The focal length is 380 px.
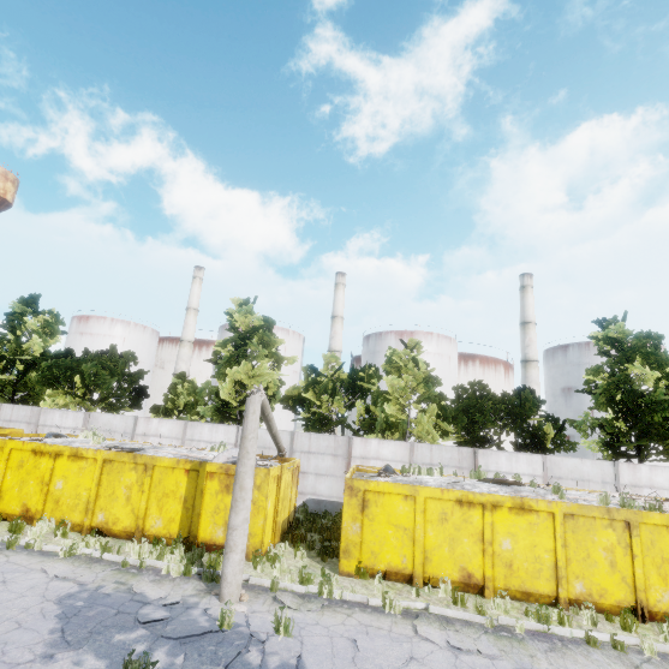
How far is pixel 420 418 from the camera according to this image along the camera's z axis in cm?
2023

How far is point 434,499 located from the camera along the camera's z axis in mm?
11189

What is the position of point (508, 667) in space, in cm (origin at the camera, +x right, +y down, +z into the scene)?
(324, 624, 733)

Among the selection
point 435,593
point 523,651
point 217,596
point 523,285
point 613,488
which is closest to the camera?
point 523,651

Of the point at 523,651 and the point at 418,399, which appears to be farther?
the point at 418,399

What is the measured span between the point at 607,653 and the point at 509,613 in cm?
198

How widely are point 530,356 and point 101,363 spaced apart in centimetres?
4511

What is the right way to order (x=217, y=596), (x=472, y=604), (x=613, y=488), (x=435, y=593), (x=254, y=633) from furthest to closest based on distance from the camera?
1. (x=613, y=488)
2. (x=435, y=593)
3. (x=472, y=604)
4. (x=217, y=596)
5. (x=254, y=633)

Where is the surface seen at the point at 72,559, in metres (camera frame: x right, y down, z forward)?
(-6.94, 5.98, 9.78)

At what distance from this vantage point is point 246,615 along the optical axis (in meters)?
8.07

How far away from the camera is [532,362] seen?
4728 centimetres

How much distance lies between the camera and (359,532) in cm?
1111

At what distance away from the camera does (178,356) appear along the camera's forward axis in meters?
52.1

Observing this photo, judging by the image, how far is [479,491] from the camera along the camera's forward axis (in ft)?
39.2

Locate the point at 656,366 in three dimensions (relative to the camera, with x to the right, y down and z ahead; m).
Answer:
(16.43, 1.74, 20.58)

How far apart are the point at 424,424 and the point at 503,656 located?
1204 cm

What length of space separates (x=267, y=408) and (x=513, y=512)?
24.3ft

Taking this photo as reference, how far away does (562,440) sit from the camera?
21.2 m

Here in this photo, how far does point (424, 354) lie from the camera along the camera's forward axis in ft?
162

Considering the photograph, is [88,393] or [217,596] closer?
[217,596]

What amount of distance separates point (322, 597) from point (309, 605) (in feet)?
2.21

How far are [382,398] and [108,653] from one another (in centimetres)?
1657
